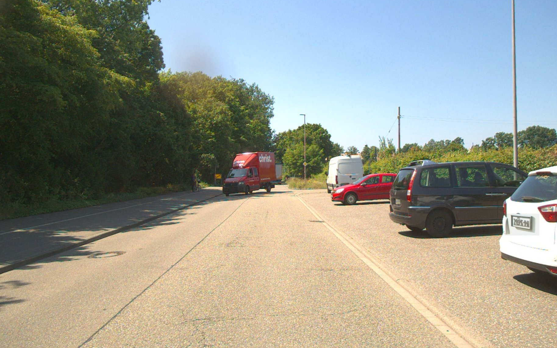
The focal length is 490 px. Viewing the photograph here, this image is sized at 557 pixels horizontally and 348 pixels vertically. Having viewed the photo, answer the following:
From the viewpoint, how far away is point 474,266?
26.1ft

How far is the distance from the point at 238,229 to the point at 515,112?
32.1ft

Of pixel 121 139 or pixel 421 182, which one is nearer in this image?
pixel 421 182

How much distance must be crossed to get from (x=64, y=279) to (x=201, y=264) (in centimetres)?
216

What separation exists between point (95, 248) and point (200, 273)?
4902 millimetres

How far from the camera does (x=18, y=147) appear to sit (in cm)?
2161

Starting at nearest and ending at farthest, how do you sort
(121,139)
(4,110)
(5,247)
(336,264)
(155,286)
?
(155,286) < (336,264) < (5,247) < (4,110) < (121,139)

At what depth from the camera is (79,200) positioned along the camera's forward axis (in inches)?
954

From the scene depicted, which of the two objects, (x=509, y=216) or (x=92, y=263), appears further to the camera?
(x=92, y=263)

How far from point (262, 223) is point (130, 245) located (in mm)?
5118

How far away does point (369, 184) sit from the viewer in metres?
24.8

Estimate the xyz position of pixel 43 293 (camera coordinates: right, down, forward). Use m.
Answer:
(-3.29, 1.59, 6.94)

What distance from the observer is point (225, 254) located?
9694 millimetres

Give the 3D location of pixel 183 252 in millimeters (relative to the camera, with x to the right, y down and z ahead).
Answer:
(-1940, 1532, 10118)

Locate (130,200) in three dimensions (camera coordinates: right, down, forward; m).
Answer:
(-8.84, 1.54, 29.55)

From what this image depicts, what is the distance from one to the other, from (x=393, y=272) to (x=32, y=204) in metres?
17.5

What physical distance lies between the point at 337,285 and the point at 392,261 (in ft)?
7.32

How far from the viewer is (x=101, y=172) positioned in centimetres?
2851

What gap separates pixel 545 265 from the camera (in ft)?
19.7

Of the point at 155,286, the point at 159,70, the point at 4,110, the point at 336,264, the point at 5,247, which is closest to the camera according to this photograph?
the point at 155,286

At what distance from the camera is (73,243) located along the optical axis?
1227 cm

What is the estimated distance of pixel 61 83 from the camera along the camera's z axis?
20447mm

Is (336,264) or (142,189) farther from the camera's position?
(142,189)
